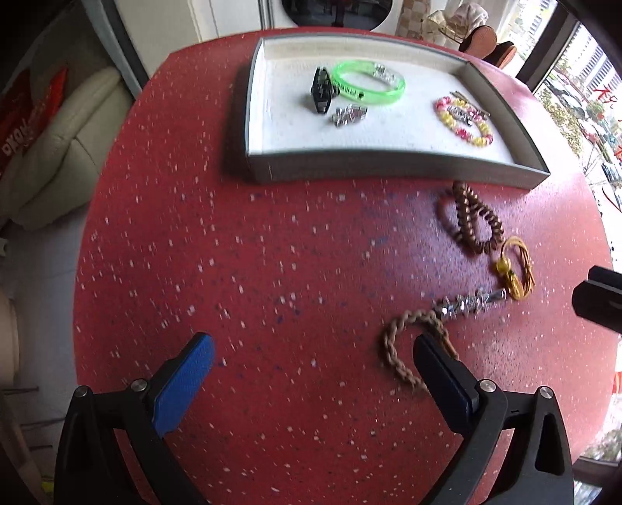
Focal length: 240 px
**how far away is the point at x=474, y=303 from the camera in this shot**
0.137 m

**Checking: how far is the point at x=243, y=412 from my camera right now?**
0.125 m

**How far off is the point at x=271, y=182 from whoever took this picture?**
0.157 m

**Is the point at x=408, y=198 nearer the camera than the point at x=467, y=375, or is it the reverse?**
the point at x=467, y=375

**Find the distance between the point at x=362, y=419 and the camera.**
0.124 m

